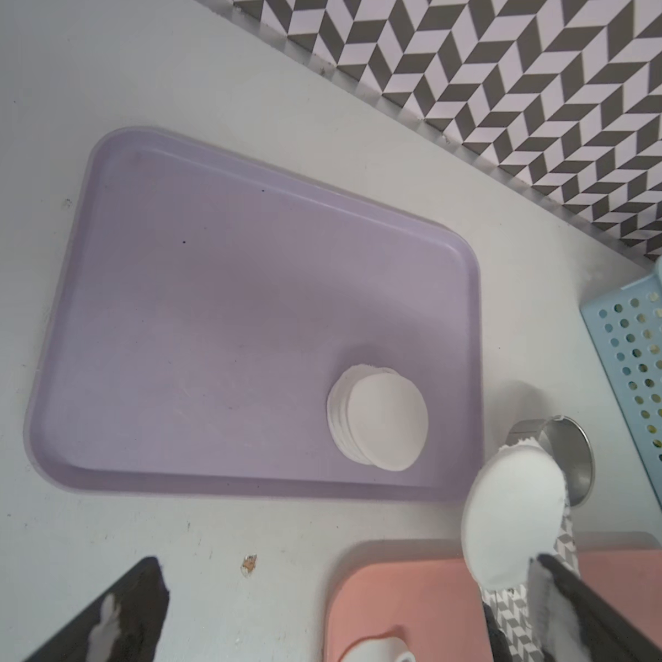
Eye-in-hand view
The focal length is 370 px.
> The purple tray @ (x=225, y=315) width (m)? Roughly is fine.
Somewhere near 0.25m.
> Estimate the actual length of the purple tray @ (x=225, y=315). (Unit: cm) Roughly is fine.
It measures roughly 36cm.
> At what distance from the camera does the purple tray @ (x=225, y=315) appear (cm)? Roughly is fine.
Somewhere near 28cm.
